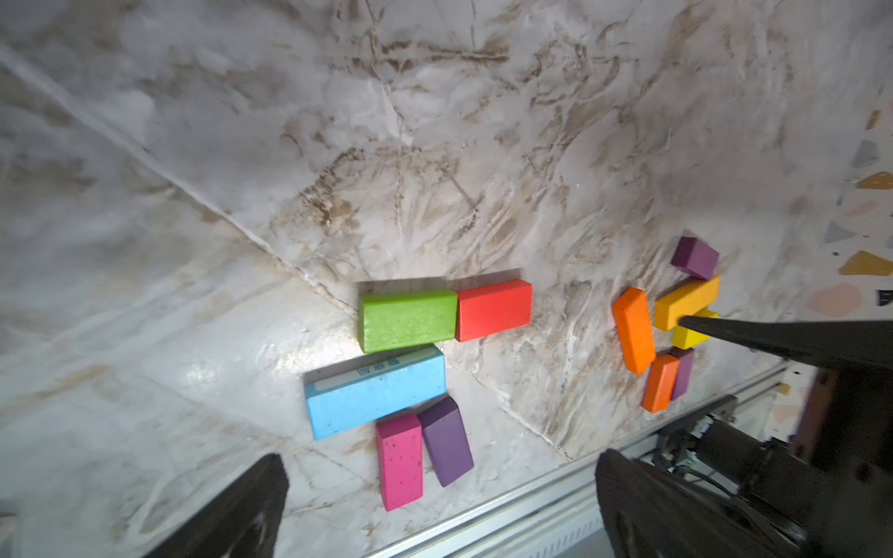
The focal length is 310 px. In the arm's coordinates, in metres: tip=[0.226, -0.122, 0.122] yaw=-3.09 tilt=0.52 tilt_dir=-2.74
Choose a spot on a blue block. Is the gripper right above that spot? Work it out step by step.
Blue block: pixel (349, 400)
Where the gripper would land: (356, 334)
Error right in the picture ~ -0.009 m
Error up in the picture ~ -0.035 m
Picture right, in the arm's axes = (cos(yaw), sin(yaw)) = (cos(-3.09), sin(-3.09)) = (-0.999, -0.052)
Picture up, in the arm's axes = (-sin(yaw), cos(yaw)) = (0.052, -0.999)
Move = error right * picture right + error up * picture up = -0.009 * (-0.999, -0.052) + (-0.035) * (0.052, -0.999) = (0.007, 0.035) m
New position = tip + move = (0.226, -0.122) + (0.007, 0.035) = (0.233, -0.087) m
Distance to move = sqrt(0.007**2 + 0.035**2) = 0.036 m
Lined up (within 0.02 m)? 0.036 >= 0.02, so no
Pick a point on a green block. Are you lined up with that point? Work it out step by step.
Green block: pixel (404, 318)
Where the gripper would land: (356, 334)
Error right in the picture ~ 0.027 m
Error up in the picture ~ 0.007 m
Picture right, in the arm's axes = (cos(yaw), sin(yaw)) = (cos(-3.09), sin(-3.09)) = (-0.999, -0.052)
Picture up, in the arm's axes = (-sin(yaw), cos(yaw)) = (0.052, -0.999)
Move = error right * picture right + error up * picture up = 0.027 * (-0.999, -0.052) + 0.007 * (0.052, -0.999) = (-0.027, -0.008) m
New position = tip + move = (0.226, -0.122) + (-0.027, -0.008) = (0.199, -0.130) m
Distance to move = sqrt((-0.027)**2 + (-0.008)**2) = 0.028 m
Lined up (within 0.02 m)? 0.028 >= 0.02, so no
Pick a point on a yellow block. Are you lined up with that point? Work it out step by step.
Yellow block: pixel (693, 297)
Where the gripper would land: (356, 334)
Error right in the picture ~ 0.350 m
Error up in the picture ~ -0.029 m (as if seen from straight overhead; perspective puts the point's pixel above the landing spot)
Picture right, in the arm's axes = (cos(yaw), sin(yaw)) = (cos(-3.09), sin(-3.09)) = (-0.999, -0.052)
Picture up, in the arm's axes = (-sin(yaw), cos(yaw)) = (0.052, -0.999)
Move = error right * picture right + error up * picture up = 0.350 * (-0.999, -0.052) + (-0.029) * (0.052, -0.999) = (-0.351, 0.011) m
New position = tip + move = (0.226, -0.122) + (-0.351, 0.011) = (-0.125, -0.111) m
Distance to move = sqrt((-0.351)**2 + 0.011**2) = 0.351 m
Lined up (within 0.02 m)? 0.351 >= 0.02, so no
